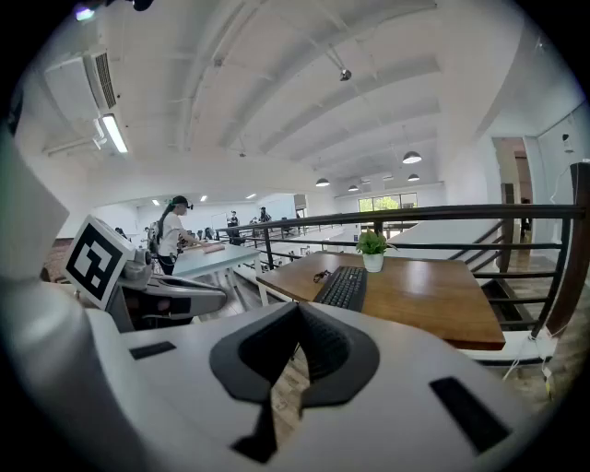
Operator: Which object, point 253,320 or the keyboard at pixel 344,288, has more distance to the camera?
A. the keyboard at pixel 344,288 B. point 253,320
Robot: A.
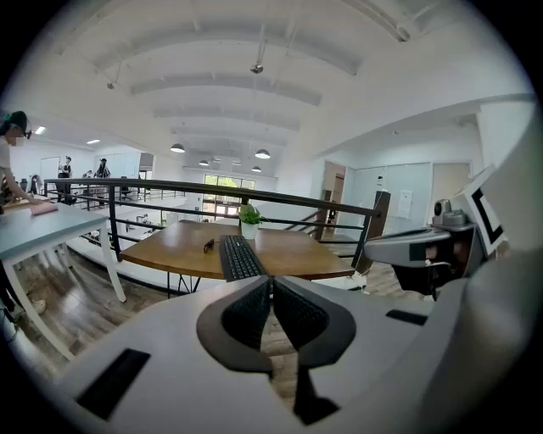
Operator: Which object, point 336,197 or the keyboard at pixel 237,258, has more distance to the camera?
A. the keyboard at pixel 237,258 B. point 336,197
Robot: B.
